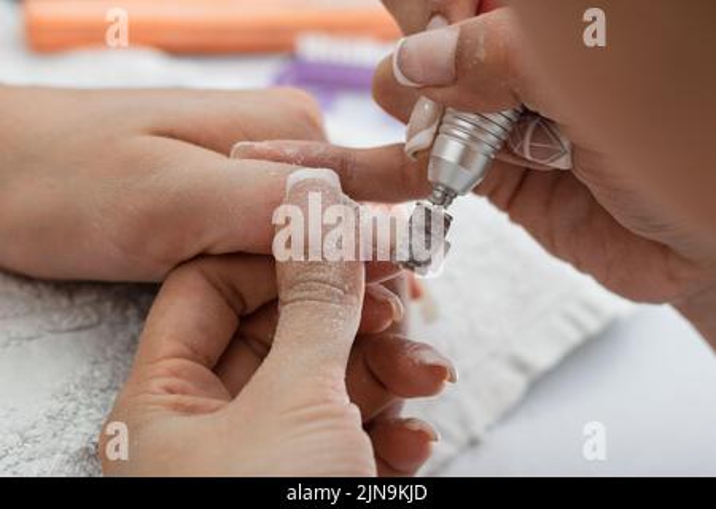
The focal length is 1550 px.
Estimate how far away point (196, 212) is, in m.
0.373
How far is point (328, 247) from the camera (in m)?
0.341
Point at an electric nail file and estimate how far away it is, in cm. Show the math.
Location: (457, 170)
Edges: (406, 268), (487, 113)
Apparent size = √((487 − 406)² + (268 − 113)²) = 175 px
Actual size ≈ 4.0 cm
Depth = focal length × actual size / apparent size = 1550 × 4.0 / 175 = 35.4 cm
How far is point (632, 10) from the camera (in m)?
0.279
